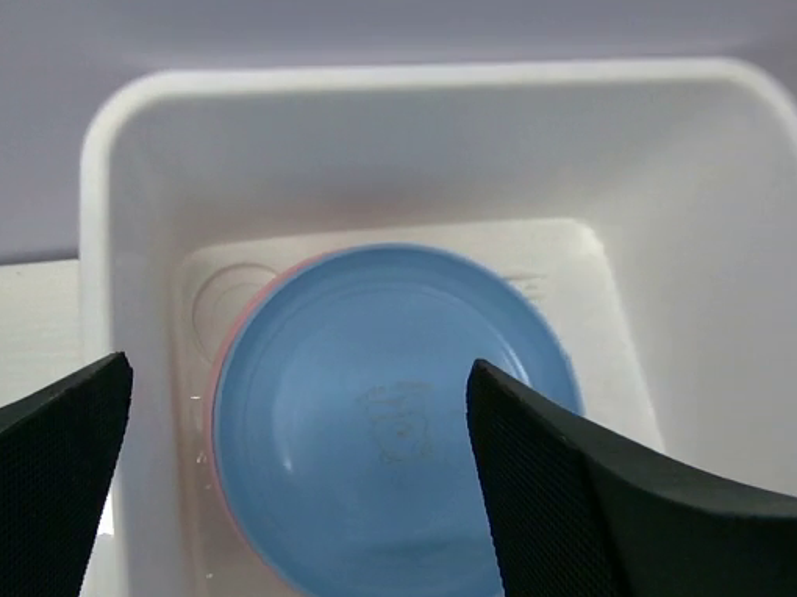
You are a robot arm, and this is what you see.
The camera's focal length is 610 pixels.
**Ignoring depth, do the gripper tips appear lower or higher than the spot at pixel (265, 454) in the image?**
Higher

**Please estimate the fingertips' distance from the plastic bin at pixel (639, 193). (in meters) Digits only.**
0.326

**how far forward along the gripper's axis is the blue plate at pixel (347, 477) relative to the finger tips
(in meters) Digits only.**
0.054

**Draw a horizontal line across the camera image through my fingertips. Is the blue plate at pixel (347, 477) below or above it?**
Below

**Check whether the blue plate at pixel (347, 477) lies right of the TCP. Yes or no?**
Yes

